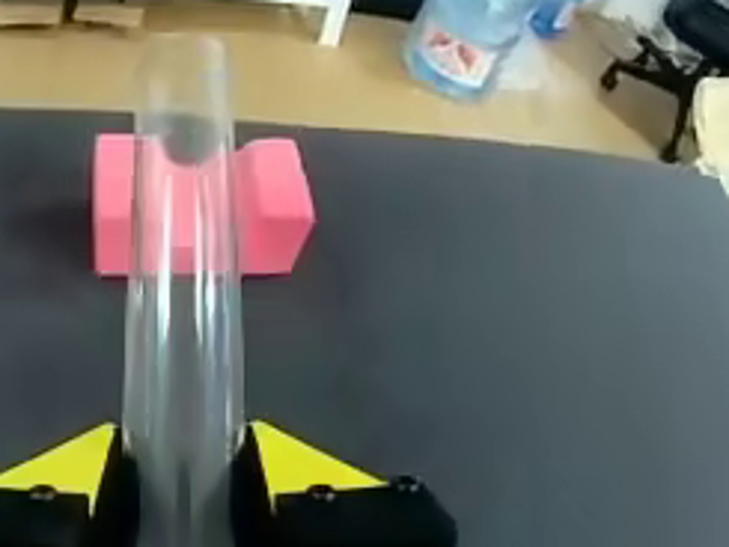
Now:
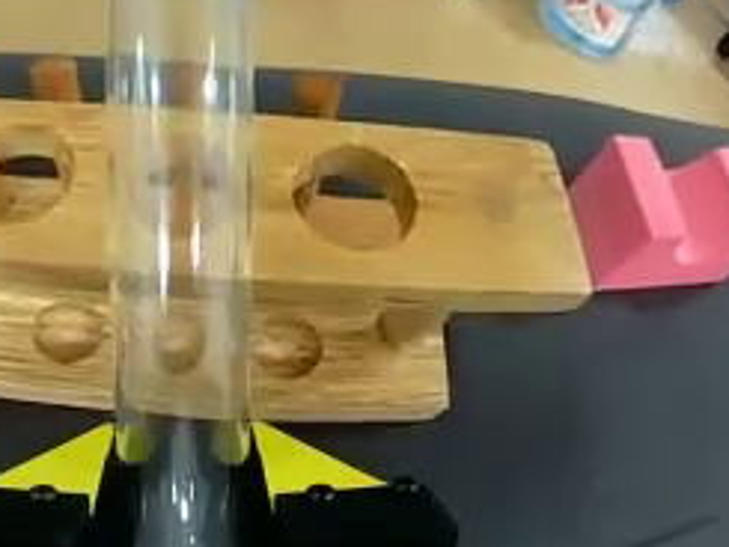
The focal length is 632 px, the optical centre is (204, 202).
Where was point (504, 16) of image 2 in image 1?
[368, 62]
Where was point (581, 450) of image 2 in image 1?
[53, 410]
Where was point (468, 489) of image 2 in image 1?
out of view
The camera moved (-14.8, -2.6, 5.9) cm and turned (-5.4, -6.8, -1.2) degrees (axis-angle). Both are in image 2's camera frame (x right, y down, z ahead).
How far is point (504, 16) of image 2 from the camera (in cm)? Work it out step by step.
Match in image 1: (368, 62)
Lens distortion: too large to triangulate
Estimated depth ~ 144.1 cm
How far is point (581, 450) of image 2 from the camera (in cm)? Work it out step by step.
Match in image 1: (53, 410)
Lens distortion: too large to triangulate
Estimated depth ~ 16.1 cm
